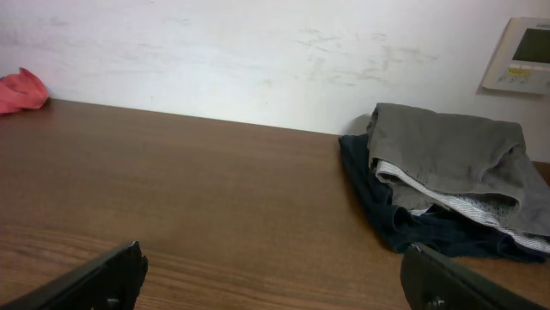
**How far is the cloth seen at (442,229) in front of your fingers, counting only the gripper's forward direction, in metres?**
Something like 0.20m.

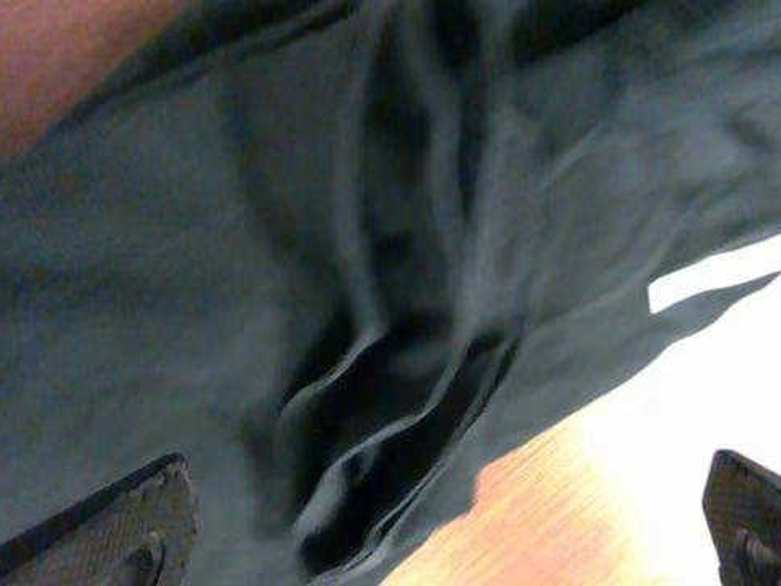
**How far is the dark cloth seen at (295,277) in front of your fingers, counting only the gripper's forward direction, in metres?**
Something like 0.07m.

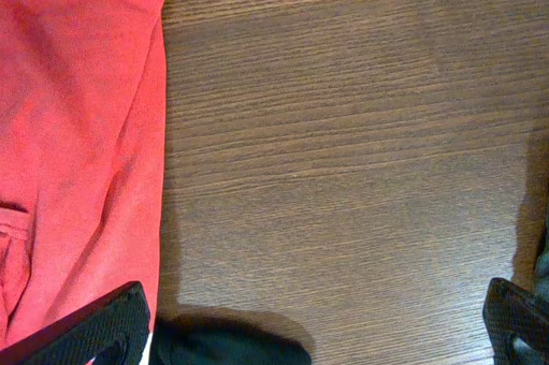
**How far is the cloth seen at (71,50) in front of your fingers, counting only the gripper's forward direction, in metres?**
Something like 0.13m.

